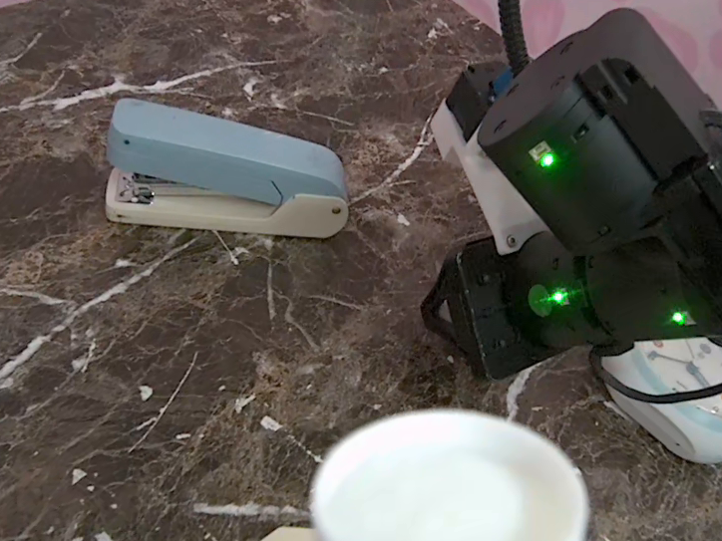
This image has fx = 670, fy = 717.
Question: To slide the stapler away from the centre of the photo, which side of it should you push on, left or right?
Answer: right

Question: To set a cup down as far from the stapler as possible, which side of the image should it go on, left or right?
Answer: right

